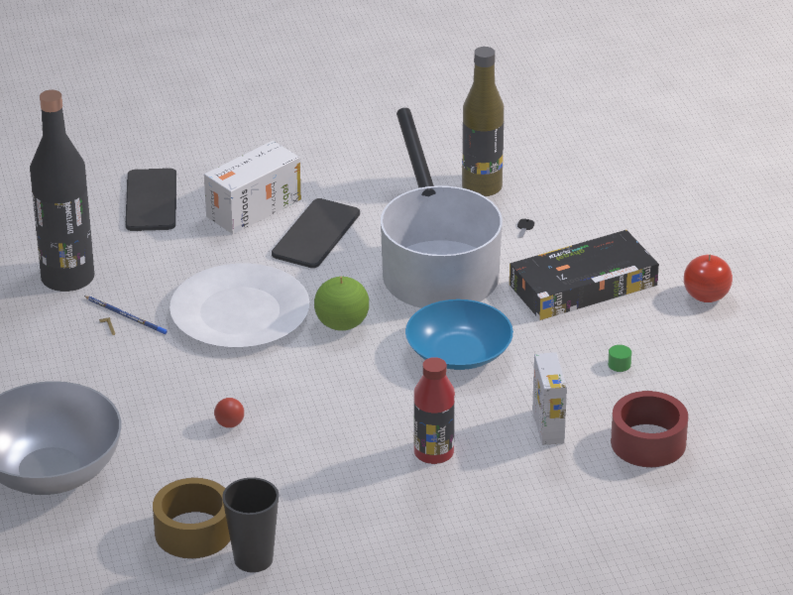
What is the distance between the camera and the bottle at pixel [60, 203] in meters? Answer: That's 3.69 m.
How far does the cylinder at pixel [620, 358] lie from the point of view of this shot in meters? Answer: Somewhere near 3.61 m.
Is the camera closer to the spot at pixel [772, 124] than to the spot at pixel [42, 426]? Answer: No.
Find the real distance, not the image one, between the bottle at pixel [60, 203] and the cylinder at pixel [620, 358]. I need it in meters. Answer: Around 0.79 m.
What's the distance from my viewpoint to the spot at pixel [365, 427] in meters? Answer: That's 3.53 m.
